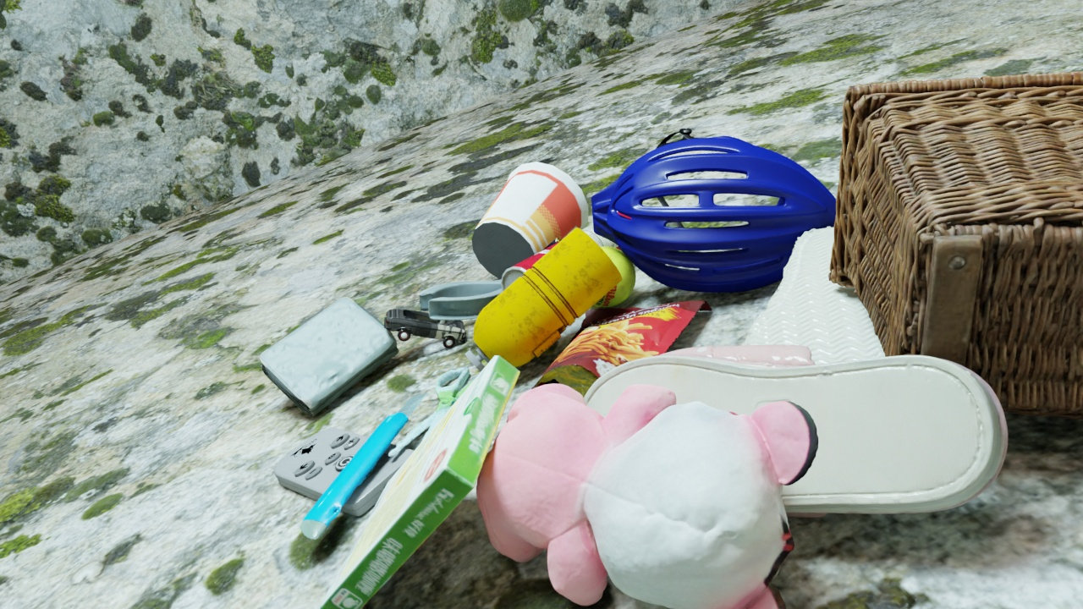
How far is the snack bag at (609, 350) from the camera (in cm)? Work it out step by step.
Edge pixels: (534, 386), (702, 301)
Physical size parallel to the image plane ~ 17.2 cm
Size in the image = sqrt((702 - 534)**2 + (386 - 301)**2) = 188 px
Focal length ~ 780 px
Depth = focal length * physical size / size in the image = 780 * 17.2 / 188 = 71.4 cm
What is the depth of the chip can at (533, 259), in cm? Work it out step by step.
Edge pixels: (500, 280), (610, 240)
Physical size parallel to the image plane ~ 13.4 cm
Size in the image = sqrt((610 - 500)**2 + (280 - 240)**2) = 117 px
Depth = focal length * physical size / size in the image = 780 * 13.4 / 117 = 89.3 cm
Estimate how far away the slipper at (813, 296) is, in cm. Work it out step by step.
Edge pixels: (745, 341), (880, 341)
Physical size parallel to the image plane ~ 10.7 cm
Size in the image = 880 - 745 = 135 px
Depth = focal length * physical size / size in the image = 780 * 10.7 / 135 = 61.8 cm
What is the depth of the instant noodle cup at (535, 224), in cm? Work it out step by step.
Edge pixels: (472, 248), (578, 185)
Physical size parallel to the image plane ~ 16.1 cm
Size in the image = sqrt((578 - 472)**2 + (248 - 185)**2) = 123 px
Depth = focal length * physical size / size in the image = 780 * 16.1 / 123 = 102.1 cm
